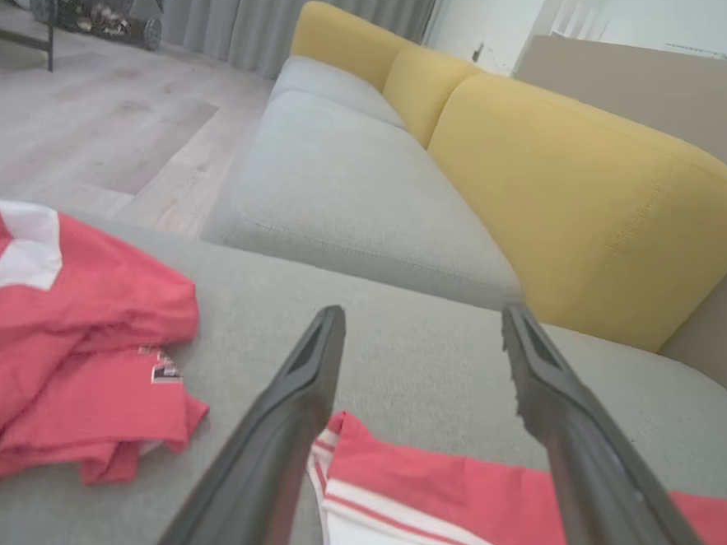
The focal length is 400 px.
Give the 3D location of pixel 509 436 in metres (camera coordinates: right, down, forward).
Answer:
(0.121, 0.137, 0.318)

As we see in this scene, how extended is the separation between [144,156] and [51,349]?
55.37 inches

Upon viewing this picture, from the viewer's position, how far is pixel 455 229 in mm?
780

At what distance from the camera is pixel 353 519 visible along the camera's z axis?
218 mm

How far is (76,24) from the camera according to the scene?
2564mm

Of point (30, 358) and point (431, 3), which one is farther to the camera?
point (431, 3)

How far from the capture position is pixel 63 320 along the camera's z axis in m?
0.247

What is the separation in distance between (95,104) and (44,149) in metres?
0.523

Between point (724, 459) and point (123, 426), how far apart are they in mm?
571

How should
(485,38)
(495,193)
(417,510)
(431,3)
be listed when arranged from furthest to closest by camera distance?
1. (431,3)
2. (485,38)
3. (495,193)
4. (417,510)

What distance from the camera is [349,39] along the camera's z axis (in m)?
2.588

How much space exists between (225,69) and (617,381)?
11.224 ft

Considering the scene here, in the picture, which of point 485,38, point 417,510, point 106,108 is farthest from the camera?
point 485,38

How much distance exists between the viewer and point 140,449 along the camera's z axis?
0.762 ft

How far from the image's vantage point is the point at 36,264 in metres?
0.306

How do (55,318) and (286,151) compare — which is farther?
(286,151)

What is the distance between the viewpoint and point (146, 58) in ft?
8.622

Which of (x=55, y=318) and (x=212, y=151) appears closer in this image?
(x=55, y=318)

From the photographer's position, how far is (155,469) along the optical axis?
230mm

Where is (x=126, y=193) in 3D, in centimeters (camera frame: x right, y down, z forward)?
(-65.9, -22.3, 122.2)

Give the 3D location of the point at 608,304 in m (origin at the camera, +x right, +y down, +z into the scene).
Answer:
(0.445, 0.057, 0.676)

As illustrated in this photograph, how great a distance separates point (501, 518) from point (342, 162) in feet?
2.450

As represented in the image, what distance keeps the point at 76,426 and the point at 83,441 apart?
0.010 m
